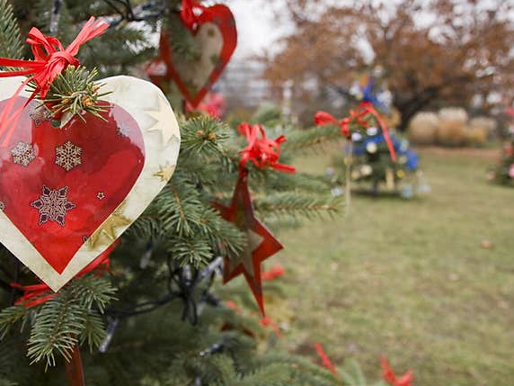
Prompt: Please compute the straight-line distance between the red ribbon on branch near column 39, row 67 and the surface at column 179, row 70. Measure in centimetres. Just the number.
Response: 24.9

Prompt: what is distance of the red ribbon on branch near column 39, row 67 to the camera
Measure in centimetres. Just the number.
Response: 32.2

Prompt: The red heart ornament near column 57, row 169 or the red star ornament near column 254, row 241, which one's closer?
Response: red heart ornament

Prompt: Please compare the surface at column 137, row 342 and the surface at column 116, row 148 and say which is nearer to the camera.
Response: surface at column 116, row 148

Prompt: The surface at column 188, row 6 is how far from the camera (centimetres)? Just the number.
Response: 51.2

